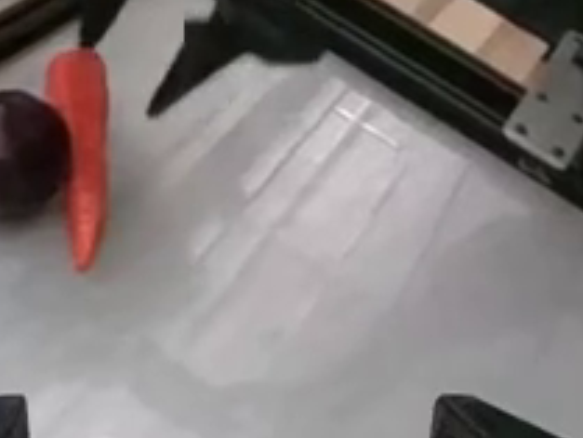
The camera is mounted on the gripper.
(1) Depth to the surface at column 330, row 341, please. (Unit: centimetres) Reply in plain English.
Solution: The distance between the lens and the surface at column 330, row 341 is 51 centimetres.
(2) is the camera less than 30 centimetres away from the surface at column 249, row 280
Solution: Nope.
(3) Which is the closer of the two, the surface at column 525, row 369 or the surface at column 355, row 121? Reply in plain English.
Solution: Measured from the camera, the closer of the surface at column 525, row 369 and the surface at column 355, row 121 is the surface at column 525, row 369.
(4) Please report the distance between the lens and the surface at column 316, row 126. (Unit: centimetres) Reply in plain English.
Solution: Looking through the camera, the surface at column 316, row 126 is about 63 centimetres away.
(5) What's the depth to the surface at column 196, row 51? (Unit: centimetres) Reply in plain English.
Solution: The distance between the lens and the surface at column 196, row 51 is 50 centimetres.
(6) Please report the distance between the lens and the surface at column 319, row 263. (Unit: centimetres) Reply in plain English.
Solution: The surface at column 319, row 263 sits 54 centimetres from the camera.
